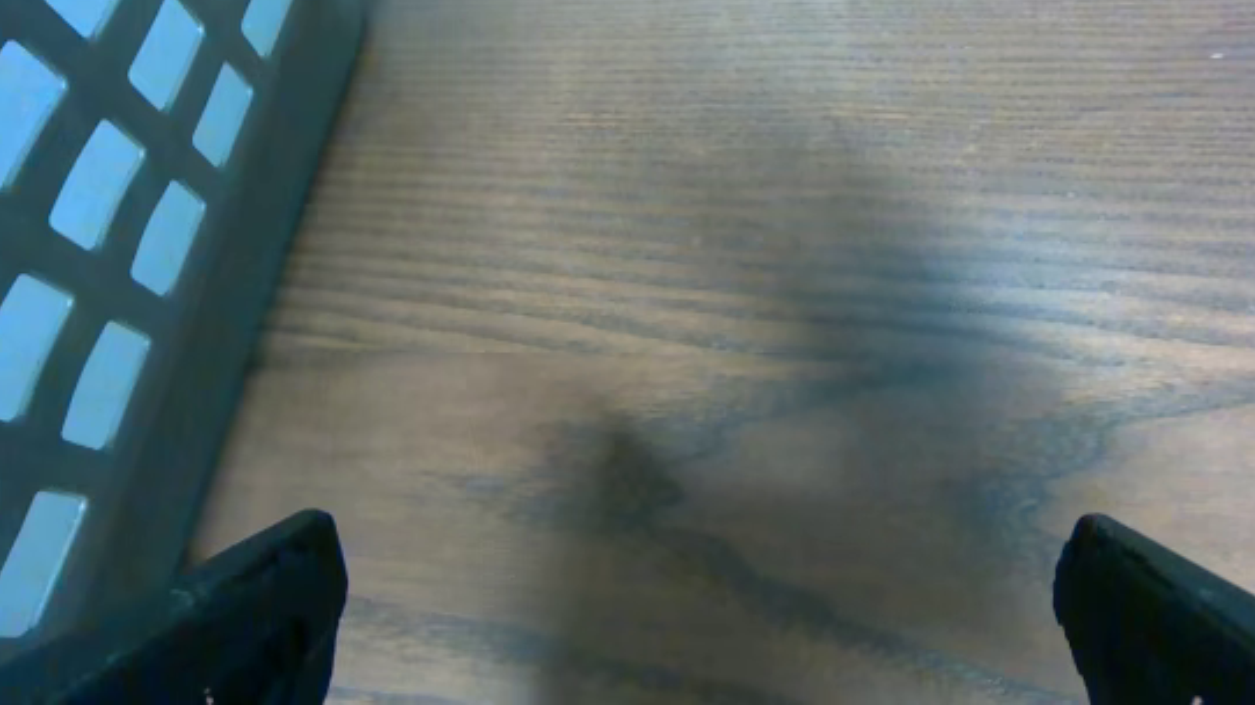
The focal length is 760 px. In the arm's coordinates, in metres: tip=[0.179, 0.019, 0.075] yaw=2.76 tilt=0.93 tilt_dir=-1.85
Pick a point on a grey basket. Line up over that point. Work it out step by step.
Grey basket: pixel (156, 12)
Going straight down, the gripper lands at: (736, 604)
Offset right in the image: about -0.119 m
Offset up in the image: about 0.113 m
Image right, in the arm's axes = (cos(yaw), sin(yaw)) = (cos(2.76), sin(2.76)) = (-0.928, 0.372)
Image up, in the arm's axes = (-sin(yaw), cos(yaw)) = (-0.372, -0.928)
Move = offset right * image right + offset up * image up = -0.119 * (-0.928, 0.372) + 0.113 * (-0.372, -0.928) = (0.068, -0.149) m
Goal = tip + move = (0.179, 0.019) + (0.068, -0.149) = (0.247, -0.130) m
Distance to move = sqrt(0.068^2 + (-0.149)^2) = 0.164 m
Lined up already (within 0.02 m)? 0.164 >= 0.02, so no
